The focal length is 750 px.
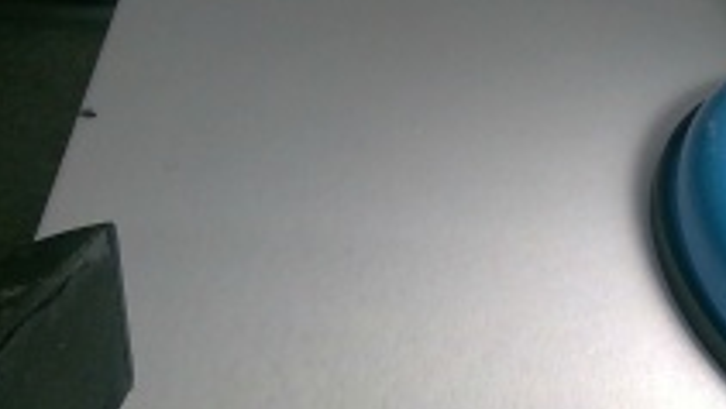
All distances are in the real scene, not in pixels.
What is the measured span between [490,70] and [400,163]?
0.170 feet

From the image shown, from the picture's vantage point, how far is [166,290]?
165 mm

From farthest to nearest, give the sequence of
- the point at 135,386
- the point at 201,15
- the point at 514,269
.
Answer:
the point at 201,15
the point at 514,269
the point at 135,386

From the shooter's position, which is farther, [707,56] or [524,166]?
[707,56]

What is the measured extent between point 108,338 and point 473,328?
96mm

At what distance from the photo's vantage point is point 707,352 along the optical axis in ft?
0.537

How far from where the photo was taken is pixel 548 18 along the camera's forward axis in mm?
252

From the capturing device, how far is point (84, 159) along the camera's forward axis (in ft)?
0.629

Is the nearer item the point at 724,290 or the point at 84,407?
the point at 84,407

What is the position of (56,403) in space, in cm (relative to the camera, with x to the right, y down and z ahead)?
(-3.0, 2.0, 7.3)

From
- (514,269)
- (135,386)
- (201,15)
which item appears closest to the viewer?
(135,386)

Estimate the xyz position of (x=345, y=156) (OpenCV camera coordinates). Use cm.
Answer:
(-0.4, -1.3, 19.8)

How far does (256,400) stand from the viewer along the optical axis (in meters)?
0.148

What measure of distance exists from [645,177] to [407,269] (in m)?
0.076

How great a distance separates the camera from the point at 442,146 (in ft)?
0.669

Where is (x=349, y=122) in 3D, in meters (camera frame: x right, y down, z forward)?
(-0.004, -0.023, 0.208)

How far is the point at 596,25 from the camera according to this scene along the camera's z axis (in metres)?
0.251

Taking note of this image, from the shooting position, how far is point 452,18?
247 millimetres

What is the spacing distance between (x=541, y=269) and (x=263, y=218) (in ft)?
0.223

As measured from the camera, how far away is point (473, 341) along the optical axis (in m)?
0.161

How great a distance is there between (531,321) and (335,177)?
6.2 cm

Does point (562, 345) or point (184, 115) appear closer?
point (562, 345)
